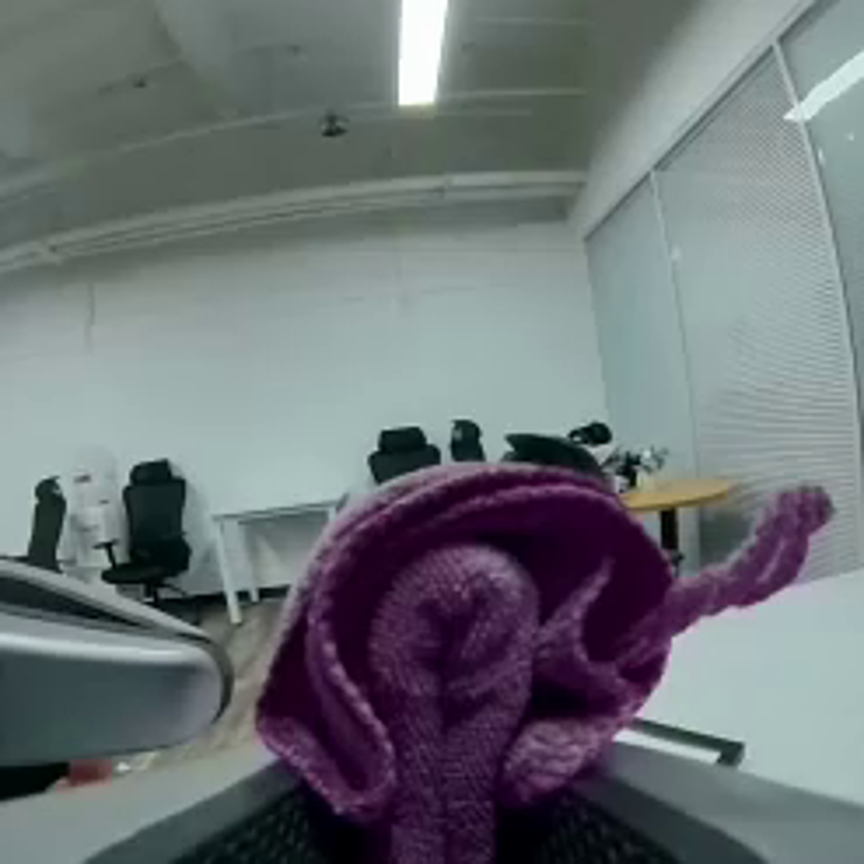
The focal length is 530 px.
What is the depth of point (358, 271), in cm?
384.1
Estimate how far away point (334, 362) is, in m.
3.85
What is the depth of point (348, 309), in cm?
384.7
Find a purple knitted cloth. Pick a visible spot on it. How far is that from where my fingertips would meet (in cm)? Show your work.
Where the fingertips would meet: pixel (395, 724), depth ~ 10.7 cm
Purple knitted cloth: pixel (484, 620), depth ~ 8.3 cm
Ahead = object depth - fingertip depth = 8.3 - 10.7 = -2.4 cm
Right of the fingertips ~ 1.6 cm
Down from the fingertips ~ -3.0 cm
Total distance = sqrt(ahead**2 + right**2 + down**2) = sqrt((-2.4)**2 + 1.6**2 + (-3.0)**2) = 4.2 cm
